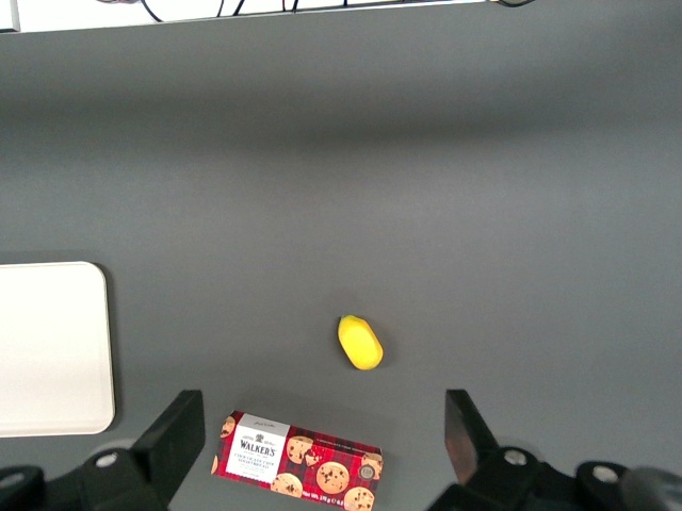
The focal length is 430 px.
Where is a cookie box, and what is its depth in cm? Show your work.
Pixel: (282, 458)
Edges: (220, 442), (378, 483)
Size in the image = sqrt((378 - 220)**2 + (483 - 442)**2) = 163 px
True size ~ 21.6 cm
Depth = focal length * true size / size in the image = 430 * 21.6 / 163 = 57.0 cm
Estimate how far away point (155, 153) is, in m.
0.614
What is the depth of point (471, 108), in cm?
59.0
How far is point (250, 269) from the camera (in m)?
0.614
